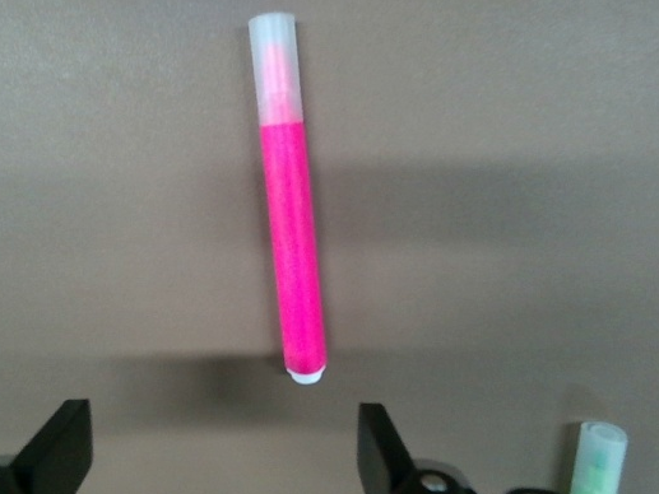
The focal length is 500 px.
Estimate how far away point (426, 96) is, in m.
0.175
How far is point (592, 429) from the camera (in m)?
0.200
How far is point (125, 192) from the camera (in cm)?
18.5
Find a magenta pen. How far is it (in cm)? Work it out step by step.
Pixel: (291, 224)
Edge pixels: (270, 13), (307, 384)
Span in pixels = sqrt((307 - 270)^2 + (384 - 13)^2) = 373 px
True span: about 13.3 cm
Distance = focal length * true span / span in pixels = 500 * 13.3 / 373 = 17.8 cm
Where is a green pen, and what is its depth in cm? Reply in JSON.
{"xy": [597, 472], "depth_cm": 19.7}
